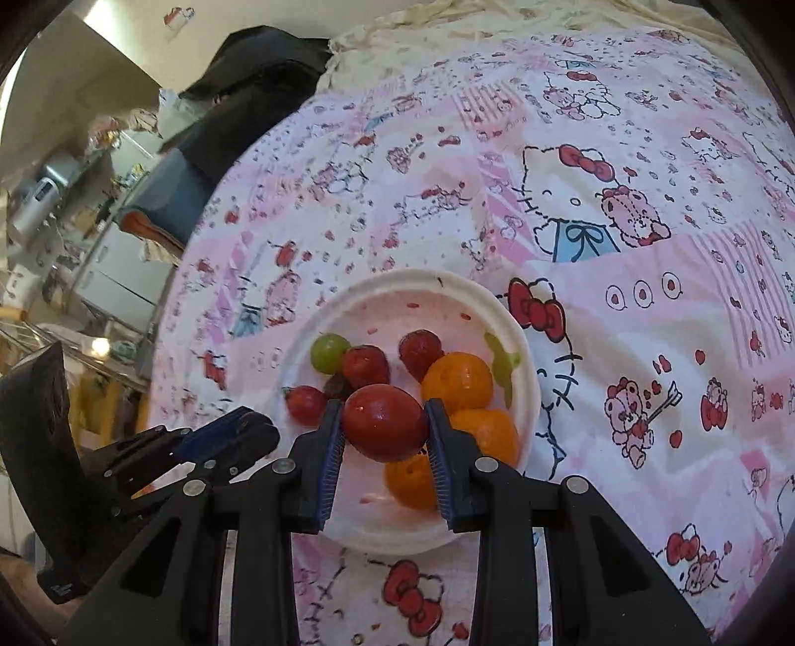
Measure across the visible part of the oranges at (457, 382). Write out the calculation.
Physical span ≈ 4.1 cm
Edge pixels: (430, 366), (490, 401)
Span in the image = sqrt((490 - 430)^2 + (401 - 366)^2) = 69 px
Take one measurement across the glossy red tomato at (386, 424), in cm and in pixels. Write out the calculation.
Physical span ≈ 3.2 cm
Edge pixels: (344, 403), (424, 443)
Span in the image = sqrt((424 - 344)^2 + (443 - 403)^2) = 89 px
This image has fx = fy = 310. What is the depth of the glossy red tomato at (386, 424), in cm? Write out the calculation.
Distance = focal length * physical span / span in the image = 310 * 3.2 / 89 = 11.1 cm
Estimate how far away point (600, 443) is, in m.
0.134
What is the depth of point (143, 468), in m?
0.124
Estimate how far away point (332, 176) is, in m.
0.368
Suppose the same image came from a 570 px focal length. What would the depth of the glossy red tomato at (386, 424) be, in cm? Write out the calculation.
Distance = focal length * physical span / span in the image = 570 * 3.2 / 89 = 20.5 cm
